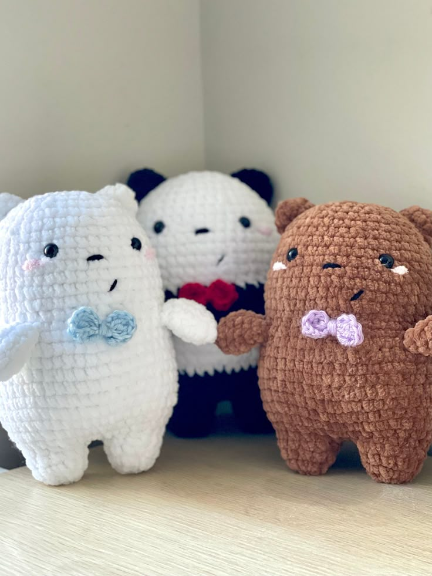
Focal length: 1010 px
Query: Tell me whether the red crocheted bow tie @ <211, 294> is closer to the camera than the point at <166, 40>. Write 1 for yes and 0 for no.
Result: 1
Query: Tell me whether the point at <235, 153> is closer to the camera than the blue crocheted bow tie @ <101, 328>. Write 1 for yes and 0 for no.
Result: 0
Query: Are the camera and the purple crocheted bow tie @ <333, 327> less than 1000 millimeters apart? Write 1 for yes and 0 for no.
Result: 1
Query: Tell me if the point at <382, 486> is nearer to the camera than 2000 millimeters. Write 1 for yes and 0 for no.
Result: 1
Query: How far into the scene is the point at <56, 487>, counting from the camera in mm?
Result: 825
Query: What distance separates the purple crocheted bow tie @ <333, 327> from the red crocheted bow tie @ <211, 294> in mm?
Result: 135
